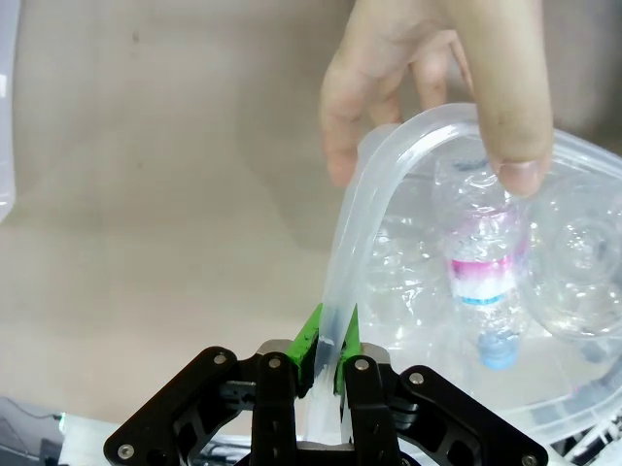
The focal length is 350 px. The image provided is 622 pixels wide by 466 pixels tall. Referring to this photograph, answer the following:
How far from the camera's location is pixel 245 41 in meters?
0.204

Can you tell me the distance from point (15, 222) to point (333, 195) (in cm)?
27.6

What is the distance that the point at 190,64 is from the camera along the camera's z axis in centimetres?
20.5

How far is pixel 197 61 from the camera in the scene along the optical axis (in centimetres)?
20.5

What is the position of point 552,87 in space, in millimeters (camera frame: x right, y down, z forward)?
(216, -135, 243)

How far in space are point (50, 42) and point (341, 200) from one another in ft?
0.838

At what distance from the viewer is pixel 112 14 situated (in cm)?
17.7

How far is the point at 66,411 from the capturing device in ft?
1.122

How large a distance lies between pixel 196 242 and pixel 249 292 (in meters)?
0.063

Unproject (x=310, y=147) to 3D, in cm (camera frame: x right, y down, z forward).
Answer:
(0.0, -6.4, 24.3)

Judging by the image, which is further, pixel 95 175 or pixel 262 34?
pixel 95 175

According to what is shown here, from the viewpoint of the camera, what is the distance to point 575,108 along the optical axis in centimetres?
25.4

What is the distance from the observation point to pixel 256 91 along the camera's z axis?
0.723ft

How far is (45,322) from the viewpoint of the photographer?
0.909 ft

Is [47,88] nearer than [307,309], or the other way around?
[47,88]

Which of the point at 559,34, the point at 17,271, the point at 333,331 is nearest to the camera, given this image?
the point at 333,331

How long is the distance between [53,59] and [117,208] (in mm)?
126

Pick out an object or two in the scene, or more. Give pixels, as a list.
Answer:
- pink-labelled bottle (481,267)
